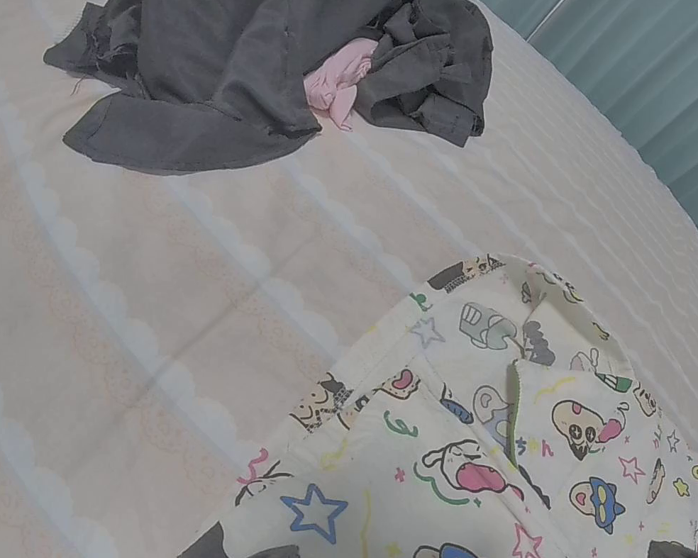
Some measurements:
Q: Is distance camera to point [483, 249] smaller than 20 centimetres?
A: no
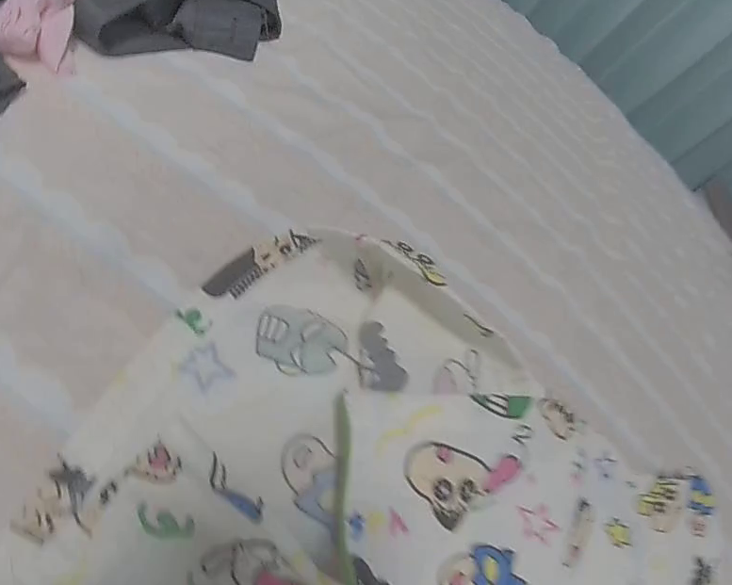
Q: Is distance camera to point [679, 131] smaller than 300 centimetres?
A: yes
